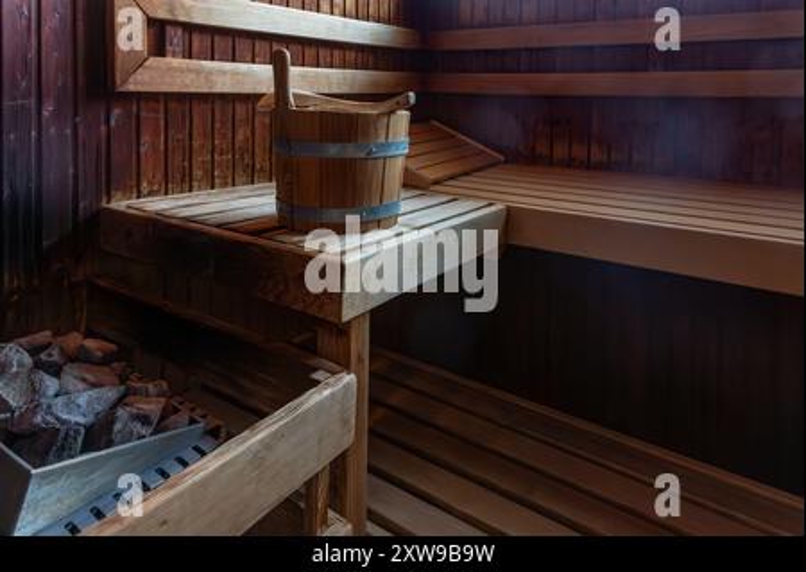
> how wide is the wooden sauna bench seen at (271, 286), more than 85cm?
No.
